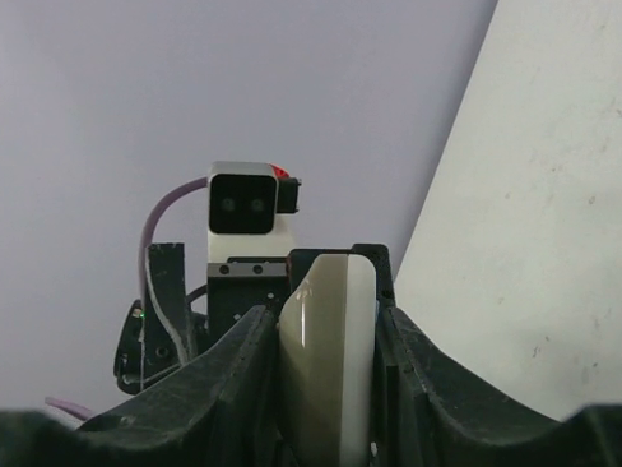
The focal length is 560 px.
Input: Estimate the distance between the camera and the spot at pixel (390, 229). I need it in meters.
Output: Around 0.808 m
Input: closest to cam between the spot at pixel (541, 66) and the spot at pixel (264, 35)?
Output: The spot at pixel (541, 66)
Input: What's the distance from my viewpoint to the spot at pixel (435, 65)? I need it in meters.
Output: Around 0.804 m
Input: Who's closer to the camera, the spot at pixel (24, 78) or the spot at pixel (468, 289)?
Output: The spot at pixel (468, 289)
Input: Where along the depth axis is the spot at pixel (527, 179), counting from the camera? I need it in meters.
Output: Around 0.545 m
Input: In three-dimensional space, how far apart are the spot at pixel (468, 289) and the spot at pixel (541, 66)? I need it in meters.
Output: Around 0.259 m
